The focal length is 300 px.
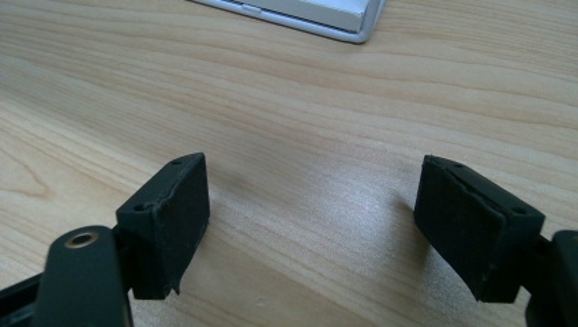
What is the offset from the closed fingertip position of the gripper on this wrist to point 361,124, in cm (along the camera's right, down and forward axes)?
(2.2, -2.3, 1.1)

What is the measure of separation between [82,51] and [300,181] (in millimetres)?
124

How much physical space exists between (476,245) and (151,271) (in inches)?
2.88

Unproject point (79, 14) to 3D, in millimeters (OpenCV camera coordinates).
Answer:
(-109, -78, 153)

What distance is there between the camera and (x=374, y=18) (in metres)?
0.137

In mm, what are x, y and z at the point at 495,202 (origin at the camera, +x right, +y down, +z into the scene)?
(45, 8, 64)

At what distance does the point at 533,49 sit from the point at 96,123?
206 millimetres

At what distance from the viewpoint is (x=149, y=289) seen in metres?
0.066

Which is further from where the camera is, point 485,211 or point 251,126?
point 251,126

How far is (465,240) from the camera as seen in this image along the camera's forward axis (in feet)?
0.233

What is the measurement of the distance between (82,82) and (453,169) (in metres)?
0.152

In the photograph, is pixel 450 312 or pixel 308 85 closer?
pixel 450 312

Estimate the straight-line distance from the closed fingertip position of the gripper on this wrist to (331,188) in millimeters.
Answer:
8

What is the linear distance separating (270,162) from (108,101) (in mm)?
77

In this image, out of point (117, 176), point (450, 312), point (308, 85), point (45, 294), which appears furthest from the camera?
point (308, 85)

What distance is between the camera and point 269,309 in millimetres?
92

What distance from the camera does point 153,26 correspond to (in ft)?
0.490

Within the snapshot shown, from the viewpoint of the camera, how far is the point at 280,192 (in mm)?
110

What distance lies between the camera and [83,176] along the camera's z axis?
11.2cm

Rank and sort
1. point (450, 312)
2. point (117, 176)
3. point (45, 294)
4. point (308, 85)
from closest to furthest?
point (45, 294) → point (450, 312) → point (117, 176) → point (308, 85)

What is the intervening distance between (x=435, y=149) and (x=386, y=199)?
0.031m

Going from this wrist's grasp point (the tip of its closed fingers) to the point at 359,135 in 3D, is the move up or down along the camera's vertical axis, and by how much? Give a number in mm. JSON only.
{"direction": "up", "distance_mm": 18}

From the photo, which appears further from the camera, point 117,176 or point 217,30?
point 217,30

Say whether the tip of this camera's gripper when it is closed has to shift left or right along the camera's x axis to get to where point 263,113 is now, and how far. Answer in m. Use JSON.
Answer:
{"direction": "left", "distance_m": 0.019}

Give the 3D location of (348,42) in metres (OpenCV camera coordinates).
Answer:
(0.029, -0.059, 0.145)

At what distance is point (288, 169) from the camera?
11.4 centimetres

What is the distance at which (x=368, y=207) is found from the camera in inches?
4.22
